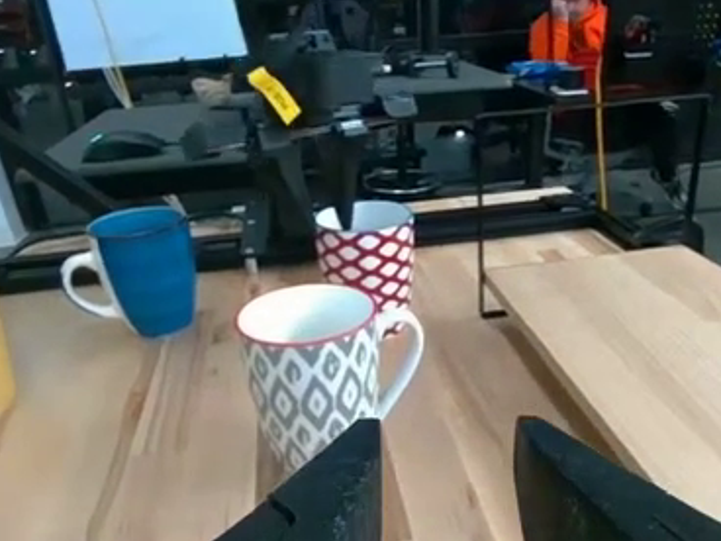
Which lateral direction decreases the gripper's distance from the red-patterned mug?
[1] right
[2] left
[2] left
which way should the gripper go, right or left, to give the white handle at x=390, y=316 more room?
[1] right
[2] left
[1] right
